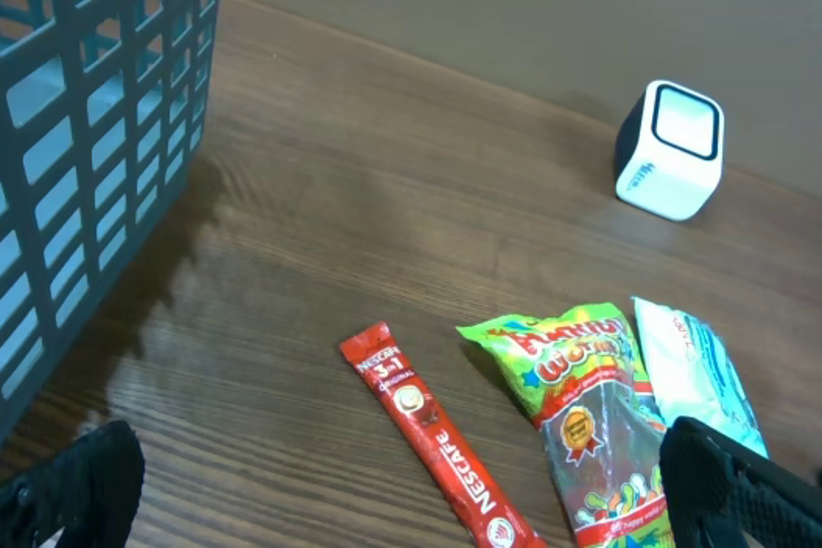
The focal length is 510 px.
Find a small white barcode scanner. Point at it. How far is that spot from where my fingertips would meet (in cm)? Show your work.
Where the fingertips would meet: pixel (399, 447), depth ≈ 9.5 cm
Small white barcode scanner: pixel (671, 136), depth ≈ 49.6 cm
Forward = object depth - fingertip depth = 49.6 - 9.5 = 40.1 cm
Right of the fingertips ≈ 26.5 cm
Down from the fingertips ≈ -16.5 cm
Straight-line distance = sqrt(forward^2 + right^2 + down^2) = sqrt(40.1^2 + 26.5^2 + (-16.5)^2) = 50.8 cm
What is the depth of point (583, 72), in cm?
60.1
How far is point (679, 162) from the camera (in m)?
0.484
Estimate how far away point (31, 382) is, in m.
0.230
